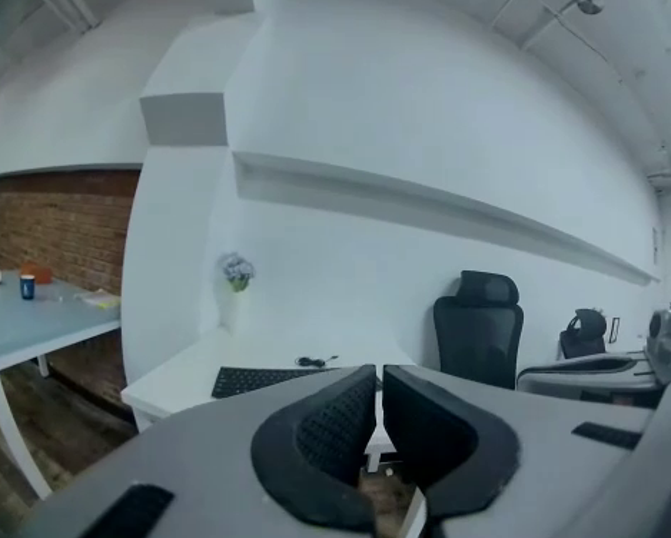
Input: How far back from the lens is pixel 332,243?
Output: It's roughly 950 mm from the lens.
Input: I'd like to know the distance between pixel 492,118 and pixel 339,203.
Output: Approximately 983 mm.
Input: From the camera, how far is pixel 472,275?
Output: Looks like 908 mm.
Input: How far apart, point to point, are pixel 387,439 and pixel 472,275?
Output: roughly 844 mm
